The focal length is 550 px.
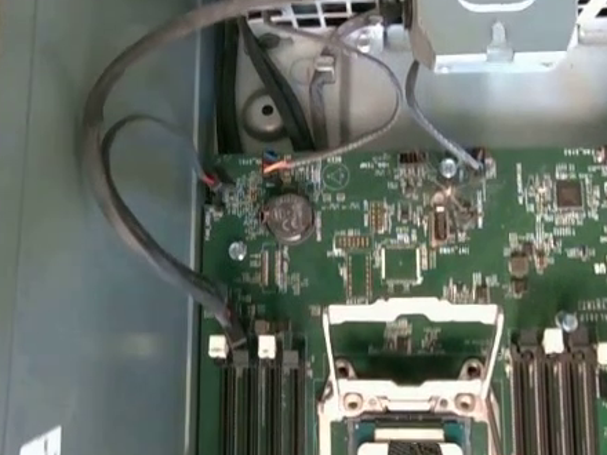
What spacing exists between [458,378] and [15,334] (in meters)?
0.167

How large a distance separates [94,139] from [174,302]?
9.0 centimetres

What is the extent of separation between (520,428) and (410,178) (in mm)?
114

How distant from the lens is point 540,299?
0.228 metres

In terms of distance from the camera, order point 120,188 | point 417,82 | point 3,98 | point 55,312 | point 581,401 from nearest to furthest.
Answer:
point 3,98 → point 55,312 → point 120,188 → point 581,401 → point 417,82

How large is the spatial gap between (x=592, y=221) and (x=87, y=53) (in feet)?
0.669

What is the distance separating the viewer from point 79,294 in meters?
0.158

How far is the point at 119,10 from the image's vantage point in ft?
0.592

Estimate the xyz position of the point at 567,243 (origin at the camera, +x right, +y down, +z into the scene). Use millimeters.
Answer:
(114, 7, 228)

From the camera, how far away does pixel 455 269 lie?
9.21 inches

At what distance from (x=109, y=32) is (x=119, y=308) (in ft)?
0.286

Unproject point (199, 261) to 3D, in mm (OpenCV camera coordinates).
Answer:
(-46, 15, 250)

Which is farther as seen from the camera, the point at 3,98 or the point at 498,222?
the point at 498,222

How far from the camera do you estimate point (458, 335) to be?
0.231 metres

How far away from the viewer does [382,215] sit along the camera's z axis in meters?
0.241

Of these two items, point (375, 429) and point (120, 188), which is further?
point (375, 429)

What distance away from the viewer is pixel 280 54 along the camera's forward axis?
0.899 ft

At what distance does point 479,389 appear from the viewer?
216 millimetres

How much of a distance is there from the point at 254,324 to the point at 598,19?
0.210 metres

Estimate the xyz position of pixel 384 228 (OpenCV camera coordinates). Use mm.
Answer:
(36, 0, 240)

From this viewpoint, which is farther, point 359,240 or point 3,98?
point 359,240

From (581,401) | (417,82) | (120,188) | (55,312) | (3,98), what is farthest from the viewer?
(417,82)

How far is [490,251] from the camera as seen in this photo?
9.15 inches
